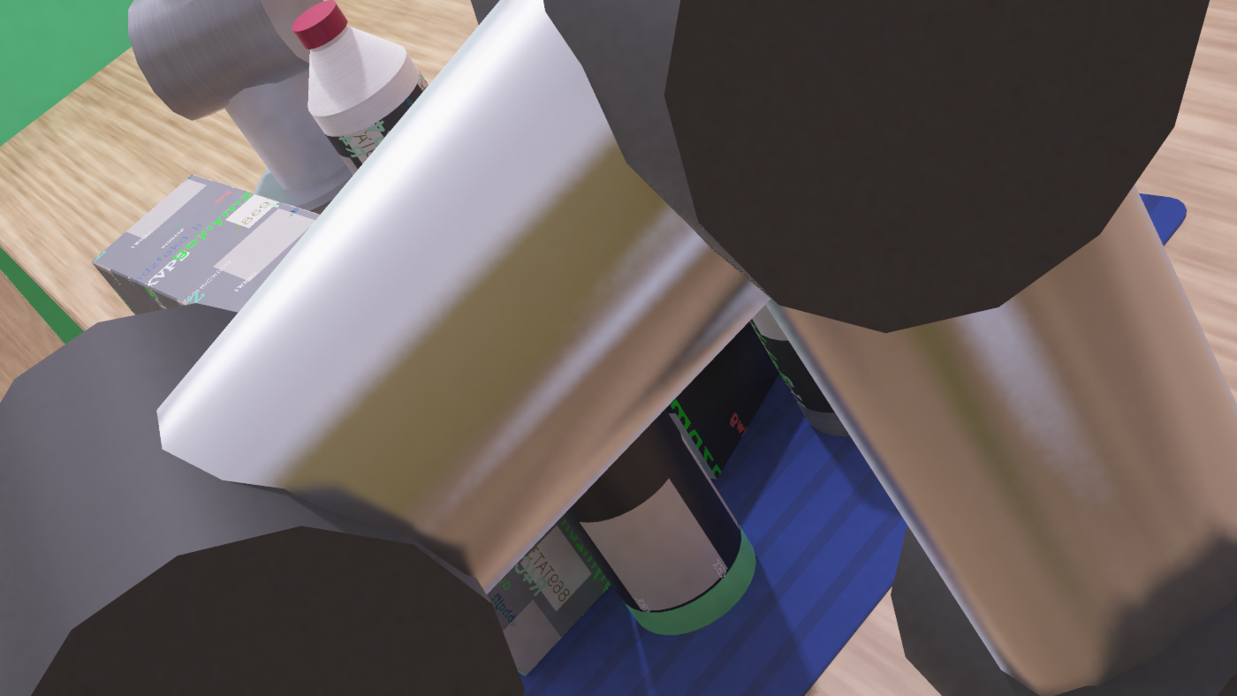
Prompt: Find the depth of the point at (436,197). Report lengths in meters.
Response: 0.338

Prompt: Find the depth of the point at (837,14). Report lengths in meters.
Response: 0.291

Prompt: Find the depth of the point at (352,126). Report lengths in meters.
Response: 1.070

